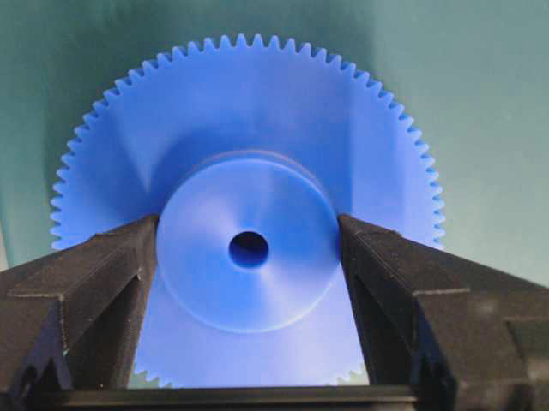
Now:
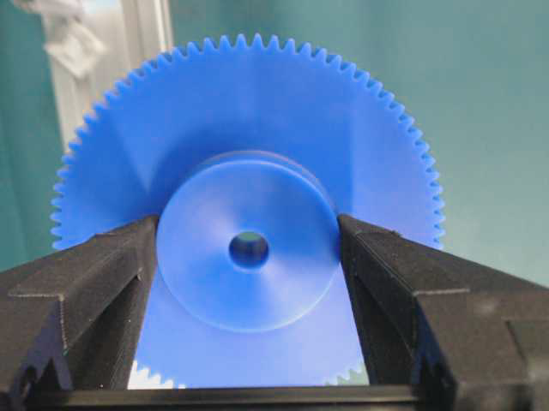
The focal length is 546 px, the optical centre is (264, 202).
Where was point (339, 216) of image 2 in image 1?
moved
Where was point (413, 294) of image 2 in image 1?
on the gripper
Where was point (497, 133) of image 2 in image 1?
[530, 24]
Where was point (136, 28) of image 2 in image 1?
out of view
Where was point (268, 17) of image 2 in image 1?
out of view
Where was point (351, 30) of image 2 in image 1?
out of view
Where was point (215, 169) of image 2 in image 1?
moved
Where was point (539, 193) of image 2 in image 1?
out of view
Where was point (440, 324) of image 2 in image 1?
on the gripper
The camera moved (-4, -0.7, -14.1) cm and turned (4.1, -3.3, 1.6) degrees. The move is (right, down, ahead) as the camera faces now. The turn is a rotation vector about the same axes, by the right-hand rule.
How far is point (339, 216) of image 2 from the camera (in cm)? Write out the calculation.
Match in image 1: it moved, so can't triangulate
Estimated depth ≈ 16.3 cm
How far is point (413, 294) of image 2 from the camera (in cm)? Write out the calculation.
Match in image 1: it moves with the camera, so can't triangulate
Estimated depth ≈ 10.1 cm
